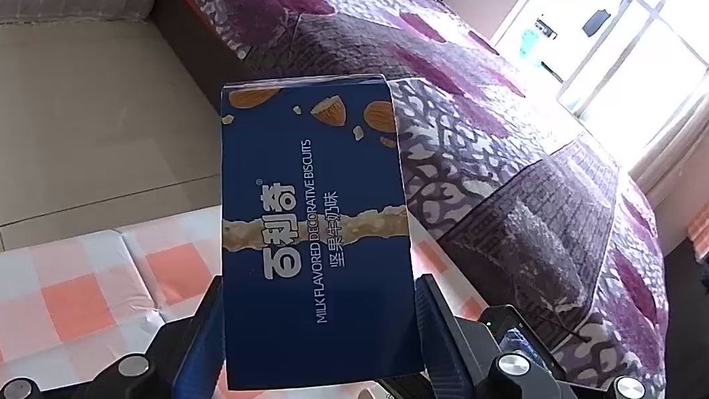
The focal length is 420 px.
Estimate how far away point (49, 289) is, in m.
0.302
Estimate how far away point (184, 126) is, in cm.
95.4
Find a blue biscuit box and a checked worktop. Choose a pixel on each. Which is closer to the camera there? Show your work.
Blue biscuit box: pixel (315, 236), depth ≈ 11.5 cm
Checked worktop: pixel (17, 297), depth ≈ 27.9 cm
Depths: 11.5 < 27.9
Closer to the camera: blue biscuit box
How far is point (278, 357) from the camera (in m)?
0.106
